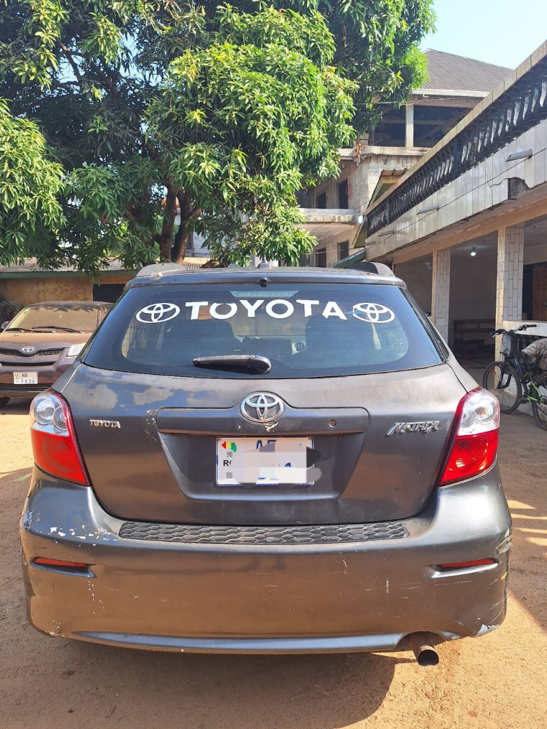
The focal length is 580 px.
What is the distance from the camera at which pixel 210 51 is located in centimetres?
913

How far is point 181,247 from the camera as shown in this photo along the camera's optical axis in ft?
44.2

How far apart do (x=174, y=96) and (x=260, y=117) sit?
1467 mm

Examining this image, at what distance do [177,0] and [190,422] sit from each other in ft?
36.4

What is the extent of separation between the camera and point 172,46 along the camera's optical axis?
397 inches

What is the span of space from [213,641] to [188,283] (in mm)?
1316

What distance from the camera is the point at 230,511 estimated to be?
1912 millimetres

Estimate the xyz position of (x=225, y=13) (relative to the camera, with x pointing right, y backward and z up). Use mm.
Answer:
(-844, -10000, 6114)

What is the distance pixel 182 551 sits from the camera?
72.7 inches

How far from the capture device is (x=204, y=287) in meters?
2.32

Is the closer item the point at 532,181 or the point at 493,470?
the point at 493,470

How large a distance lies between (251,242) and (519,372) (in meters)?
5.61

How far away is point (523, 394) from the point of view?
23.6 feet

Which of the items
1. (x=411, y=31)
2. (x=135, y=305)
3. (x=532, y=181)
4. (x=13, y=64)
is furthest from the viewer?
(x=411, y=31)

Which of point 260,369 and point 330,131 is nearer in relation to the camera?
point 260,369

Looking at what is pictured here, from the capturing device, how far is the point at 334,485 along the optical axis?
1916 millimetres

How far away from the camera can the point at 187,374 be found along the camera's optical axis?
203cm

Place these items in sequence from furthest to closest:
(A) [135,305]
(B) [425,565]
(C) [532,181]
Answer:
(C) [532,181] > (A) [135,305] > (B) [425,565]

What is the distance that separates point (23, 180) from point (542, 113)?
22.5 feet

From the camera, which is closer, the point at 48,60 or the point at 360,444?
the point at 360,444

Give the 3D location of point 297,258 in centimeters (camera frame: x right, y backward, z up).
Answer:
(45, -1101, 202)

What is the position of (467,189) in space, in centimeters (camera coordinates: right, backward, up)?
(289, -866, 262)

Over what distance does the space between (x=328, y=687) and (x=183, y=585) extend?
2.73 ft
